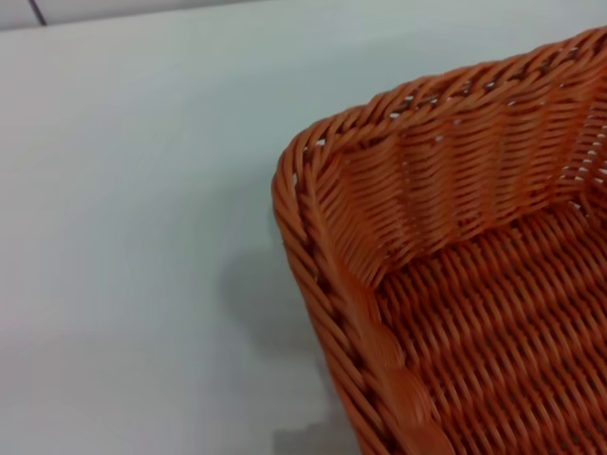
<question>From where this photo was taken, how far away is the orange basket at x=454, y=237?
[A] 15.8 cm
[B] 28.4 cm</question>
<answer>[B]</answer>
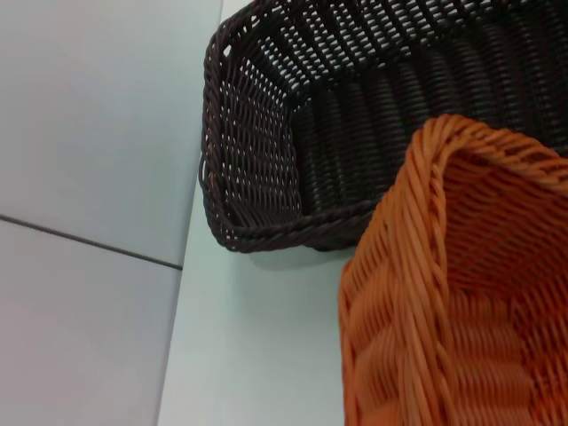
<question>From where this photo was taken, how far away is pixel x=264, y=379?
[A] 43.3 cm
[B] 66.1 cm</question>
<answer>[A]</answer>
